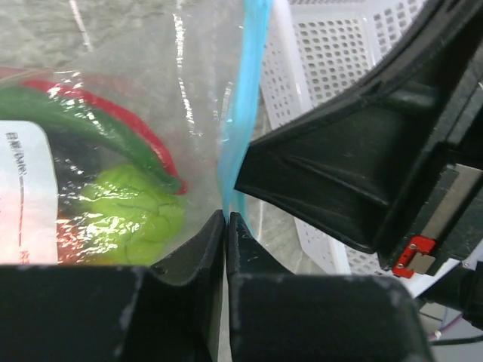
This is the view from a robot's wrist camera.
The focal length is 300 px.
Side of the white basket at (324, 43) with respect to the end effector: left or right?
right
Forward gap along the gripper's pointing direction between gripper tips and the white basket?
28.4 cm
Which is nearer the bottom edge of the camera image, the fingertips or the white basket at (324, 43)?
the fingertips
